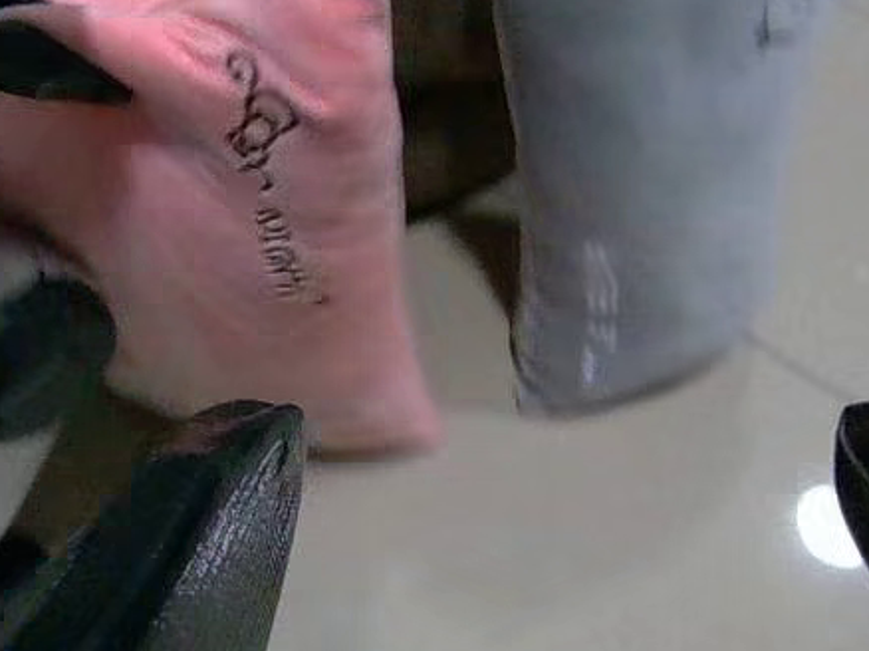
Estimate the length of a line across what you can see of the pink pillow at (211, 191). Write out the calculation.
Actual span ≈ 19.0 cm
Opposite edges: (10, 214), (402, 170)
Apparent span = √((402 - 10)² + (214 - 170)²) = 394 px
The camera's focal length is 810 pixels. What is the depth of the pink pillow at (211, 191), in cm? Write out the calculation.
Depth = focal length · actual span / apparent span = 810 · 19.0 / 394 = 39.1 cm
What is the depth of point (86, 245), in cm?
40.8
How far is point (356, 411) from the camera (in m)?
0.55
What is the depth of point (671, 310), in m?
0.61
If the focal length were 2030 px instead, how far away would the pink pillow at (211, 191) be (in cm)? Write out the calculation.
Depth = focal length · actual span / apparent span = 2030 · 19.0 / 394 = 97.9 cm
